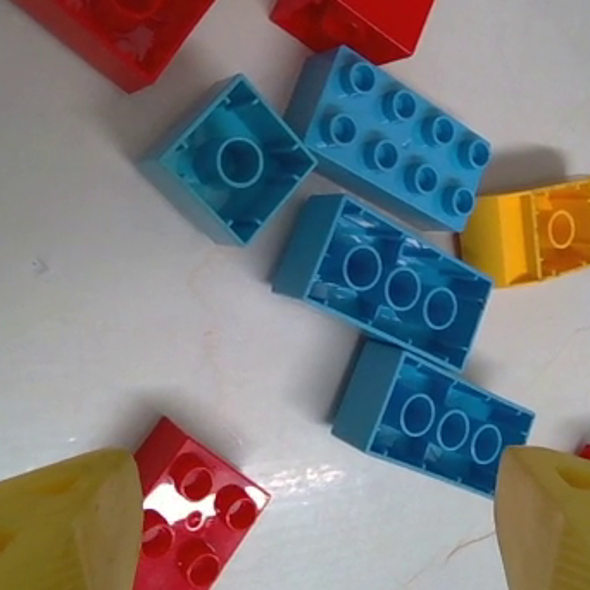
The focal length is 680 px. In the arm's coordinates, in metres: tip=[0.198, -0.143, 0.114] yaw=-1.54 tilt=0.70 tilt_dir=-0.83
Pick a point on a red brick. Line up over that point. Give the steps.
Red brick: at (187, 525)
Going straight down, the gripper lands at: (113, 360)
Error right in the picture ≈ 0.013 m
Error up in the picture ≈ -0.040 m
Picture right, in the arm's axes = (cos(yaw), sin(yaw)) = (cos(-1.54), sin(-1.54)) = (0.031, -1.000)
Picture up, in the arm's axes = (-sin(yaw), cos(yaw)) = (1.000, 0.031)
Move = error right × picture right + error up × picture up = 0.013 × (0.031, -1.000) + (-0.040) × (1.000, 0.031) = (-0.040, -0.014) m
New position = tip + move = (0.198, -0.143) + (-0.040, -0.014) = (0.158, -0.157) m
Distance to move = √((-0.040)² + (-0.014)²) = 0.042 m
Lined up before the move (within 0.02 m)? 0.042 ≥ 0.02, so no
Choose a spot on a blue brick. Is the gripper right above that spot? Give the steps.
Blue brick: at (430, 418)
Going straight down, the gripper lands at: (113, 360)
Error right in the picture ≈ 0.089 m
Error up in the picture ≈ -0.024 m
Picture right, in the arm's axes = (cos(yaw), sin(yaw)) = (cos(-1.54), sin(-1.54)) = (0.031, -1.000)
Picture up, in the arm's axes = (-sin(yaw), cos(yaw)) = (1.000, 0.031)
Move = error right × picture right + error up × picture up = 0.089 × (0.031, -1.000) + (-0.024) × (1.000, 0.031) = (-0.021, -0.090) m
New position = tip + move = (0.198, -0.143) + (-0.021, -0.090) = (0.177, -0.233) m
Distance to move = √((-0.021)² + (-0.090)²) = 0.092 m
Lined up (within 0.02 m)? 0.092 ≥ 0.02, so no
